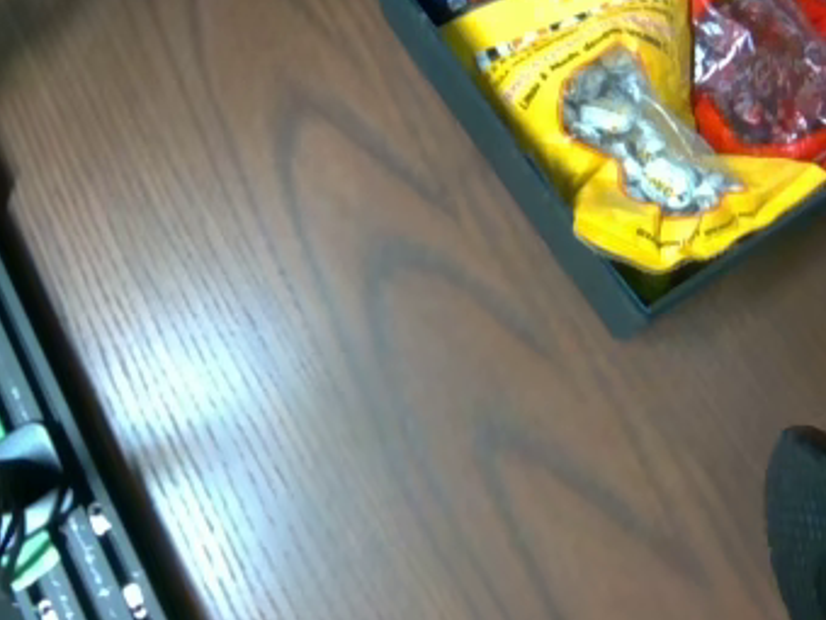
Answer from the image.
(1) Seen from the wrist camera, is moving the yellow packet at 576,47 toward the red snack bag at 812,76 a move to the right or to the left?
Solution: right
(2) If the gripper were moved 100 millimetres forward, would its fingertips pass beyond the red snack bag at 812,76?
Solution: nope
(3) Would the gripper's fingertips pass the yellow packet on a forward move of 400 millimetres?
Solution: yep
